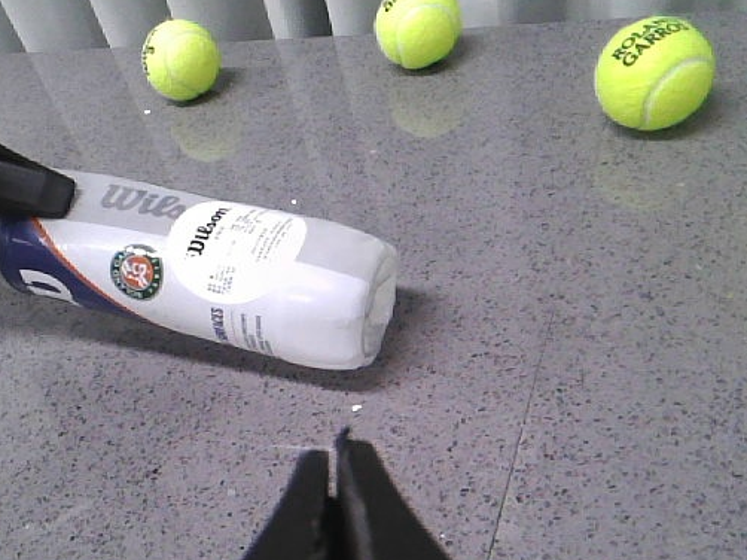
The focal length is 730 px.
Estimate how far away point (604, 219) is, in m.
0.42
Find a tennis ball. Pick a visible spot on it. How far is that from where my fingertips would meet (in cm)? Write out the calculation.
Where the fingertips would meet: pixel (343, 501), depth ≈ 11.7 cm
Tennis ball: pixel (658, 63), depth ≈ 43.7 cm
Ahead = object depth - fingertip depth = 43.7 - 11.7 = 32.0 cm
Right of the fingertips ≈ 19.4 cm
Down from the fingertips ≈ -17.2 cm
Distance = sqrt(ahead^2 + right^2 + down^2) = sqrt(32.0^2 + 19.4^2 + (-17.2)^2) = 41.2 cm
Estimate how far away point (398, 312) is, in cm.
40.6
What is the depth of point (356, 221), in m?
0.48
